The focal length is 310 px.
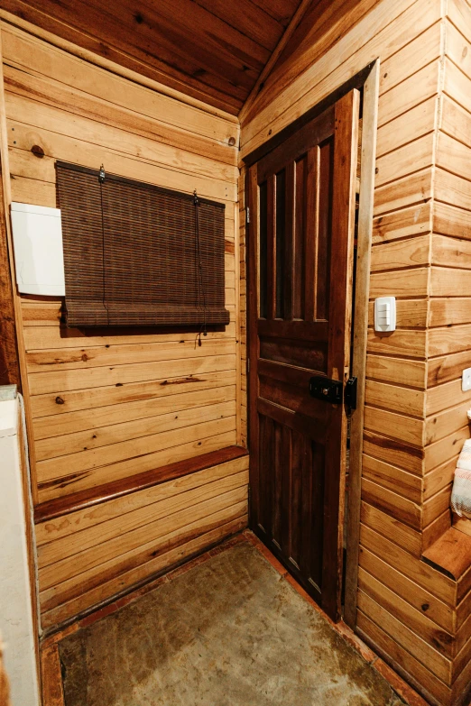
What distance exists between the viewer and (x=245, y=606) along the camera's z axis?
167 centimetres

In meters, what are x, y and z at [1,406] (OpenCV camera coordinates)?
(-0.78, 0.18, 1.03)

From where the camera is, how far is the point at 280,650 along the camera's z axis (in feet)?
4.74

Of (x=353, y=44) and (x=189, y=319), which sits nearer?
(x=353, y=44)

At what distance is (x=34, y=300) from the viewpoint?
1514mm

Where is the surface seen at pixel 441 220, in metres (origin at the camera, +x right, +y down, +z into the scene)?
(0.76, -0.49, 1.14)

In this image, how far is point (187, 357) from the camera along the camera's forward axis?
2.02m

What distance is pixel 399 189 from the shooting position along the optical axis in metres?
1.20

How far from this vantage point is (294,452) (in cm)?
179

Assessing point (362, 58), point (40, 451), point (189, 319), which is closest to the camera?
point (362, 58)

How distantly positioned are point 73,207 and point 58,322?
0.57 meters

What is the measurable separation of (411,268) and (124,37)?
5.91 ft

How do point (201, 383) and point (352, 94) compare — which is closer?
point (352, 94)

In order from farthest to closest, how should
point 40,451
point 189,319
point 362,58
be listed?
point 189,319 → point 40,451 → point 362,58

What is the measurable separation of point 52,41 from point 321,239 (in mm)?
1570

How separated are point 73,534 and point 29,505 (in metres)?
0.40

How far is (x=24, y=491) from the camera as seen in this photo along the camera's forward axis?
109 centimetres

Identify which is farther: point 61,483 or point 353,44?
point 61,483

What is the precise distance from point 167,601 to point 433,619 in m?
1.29

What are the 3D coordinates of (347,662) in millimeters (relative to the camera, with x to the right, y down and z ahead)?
(504, 1390, 1387)

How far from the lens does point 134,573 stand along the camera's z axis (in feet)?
5.86

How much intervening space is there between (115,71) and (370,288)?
1725 mm

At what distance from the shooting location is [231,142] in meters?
2.06
